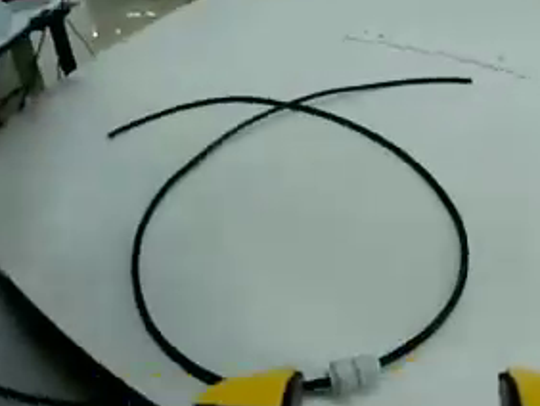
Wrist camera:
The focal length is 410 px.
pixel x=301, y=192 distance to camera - 387 mm
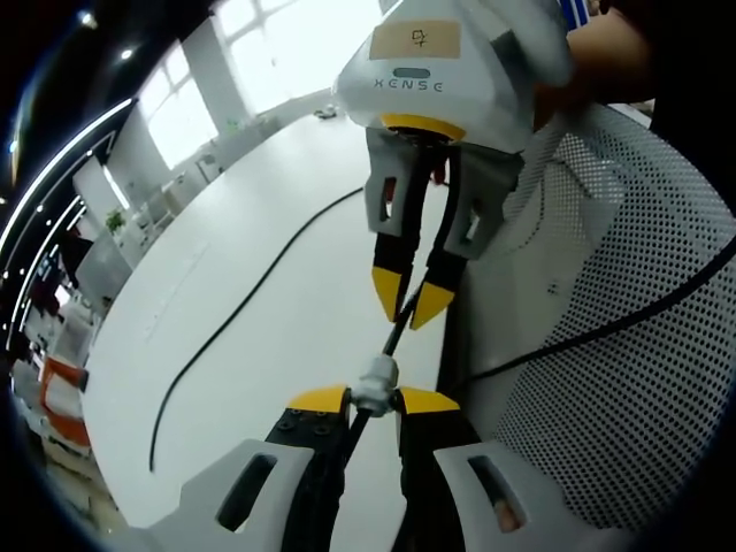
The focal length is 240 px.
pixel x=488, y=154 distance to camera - 95 mm
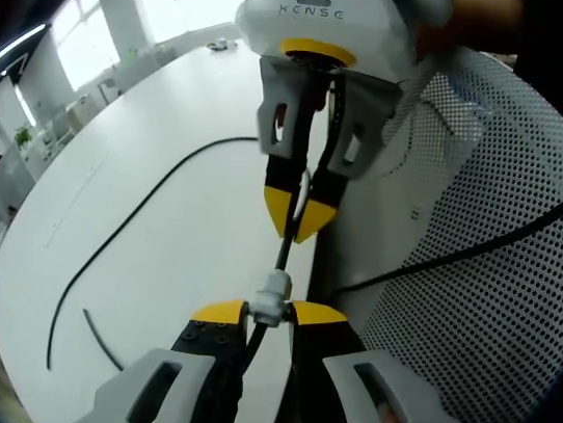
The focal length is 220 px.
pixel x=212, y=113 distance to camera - 489 mm
